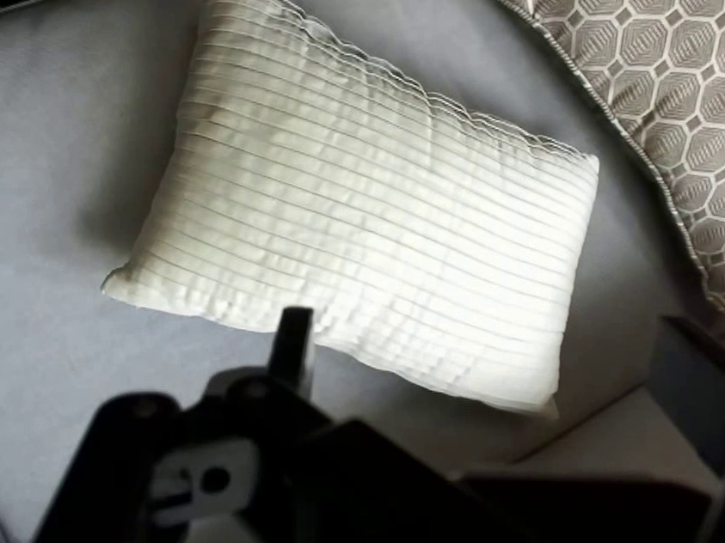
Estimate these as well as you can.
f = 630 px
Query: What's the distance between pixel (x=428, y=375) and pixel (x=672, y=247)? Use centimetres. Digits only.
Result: 36.2
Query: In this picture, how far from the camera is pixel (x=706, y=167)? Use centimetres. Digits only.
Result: 64.1
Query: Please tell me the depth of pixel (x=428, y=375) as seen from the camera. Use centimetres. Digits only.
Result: 58.2
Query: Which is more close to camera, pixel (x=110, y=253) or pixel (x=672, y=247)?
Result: pixel (x=110, y=253)
